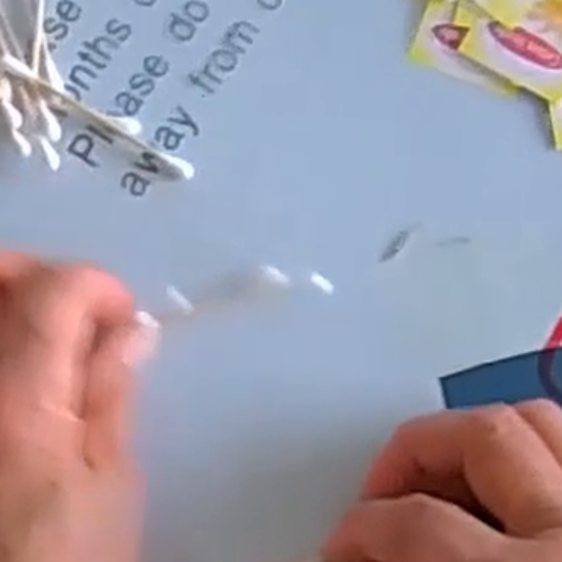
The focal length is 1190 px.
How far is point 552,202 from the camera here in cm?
39.4

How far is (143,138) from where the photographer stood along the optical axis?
40.4cm

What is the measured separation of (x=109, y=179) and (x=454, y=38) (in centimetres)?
12.7

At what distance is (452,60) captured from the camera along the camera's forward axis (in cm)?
40.1

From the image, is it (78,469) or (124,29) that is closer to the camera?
(78,469)

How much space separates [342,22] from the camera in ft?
1.332

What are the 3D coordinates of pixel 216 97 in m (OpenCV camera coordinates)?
(-0.022, -0.063, 0.406)

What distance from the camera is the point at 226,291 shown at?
38.5cm

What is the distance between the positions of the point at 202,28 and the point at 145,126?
0.040 meters

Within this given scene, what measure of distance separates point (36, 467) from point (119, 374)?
0.052 m

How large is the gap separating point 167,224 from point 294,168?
0.151ft

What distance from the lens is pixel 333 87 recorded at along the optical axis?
40.3 cm

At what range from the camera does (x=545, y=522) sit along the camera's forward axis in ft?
1.087

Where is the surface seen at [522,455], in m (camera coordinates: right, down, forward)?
(0.068, 0.049, 0.340)

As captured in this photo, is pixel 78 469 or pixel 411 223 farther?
pixel 411 223

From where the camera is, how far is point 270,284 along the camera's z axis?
38.6cm

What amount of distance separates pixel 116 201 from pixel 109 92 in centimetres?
3.8

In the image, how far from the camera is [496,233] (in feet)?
1.296

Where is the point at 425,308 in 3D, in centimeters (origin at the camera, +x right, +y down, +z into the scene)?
(4.7, 0.9, 38.8)

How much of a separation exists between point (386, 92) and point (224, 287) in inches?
3.40
